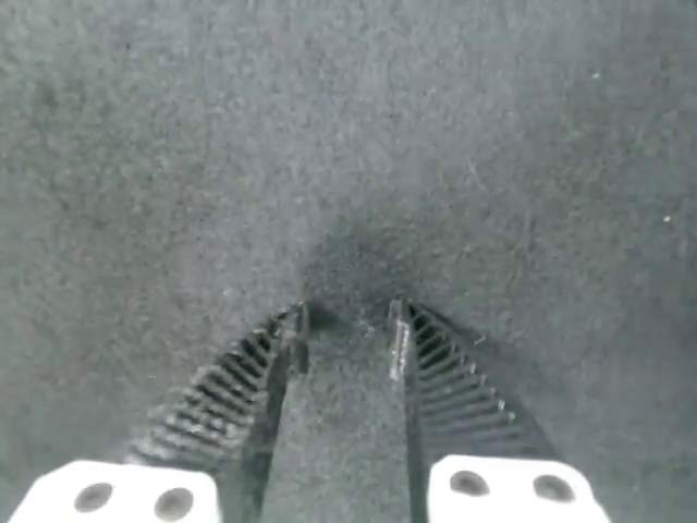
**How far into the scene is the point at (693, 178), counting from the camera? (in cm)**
Looks like 10.8 cm.

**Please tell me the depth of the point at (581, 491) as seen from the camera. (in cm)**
About 7.4 cm.

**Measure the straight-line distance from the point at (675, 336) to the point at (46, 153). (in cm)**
Estimated: 15.5 cm.

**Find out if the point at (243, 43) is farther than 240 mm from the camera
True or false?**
false

